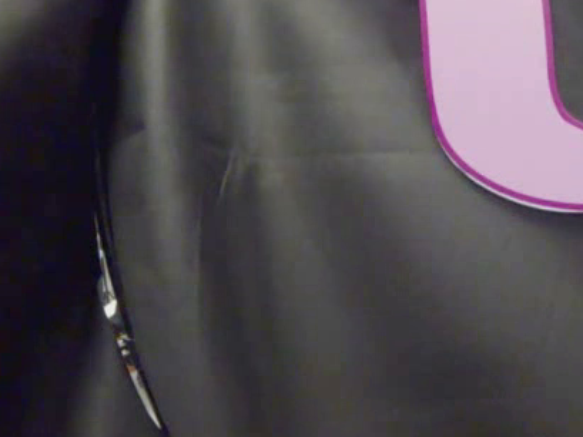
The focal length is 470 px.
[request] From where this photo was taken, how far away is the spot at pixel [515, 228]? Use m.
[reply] Roughly 0.326m.
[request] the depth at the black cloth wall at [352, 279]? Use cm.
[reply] Its depth is about 37.0cm.
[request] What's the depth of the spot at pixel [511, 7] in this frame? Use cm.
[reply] The spot at pixel [511, 7] sits about 30.4cm away.
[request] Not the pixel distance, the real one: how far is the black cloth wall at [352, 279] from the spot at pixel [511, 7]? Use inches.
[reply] That's roughly 11.1in.
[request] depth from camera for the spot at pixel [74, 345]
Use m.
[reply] About 0.307m from the camera.
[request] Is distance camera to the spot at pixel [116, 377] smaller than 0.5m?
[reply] Yep.
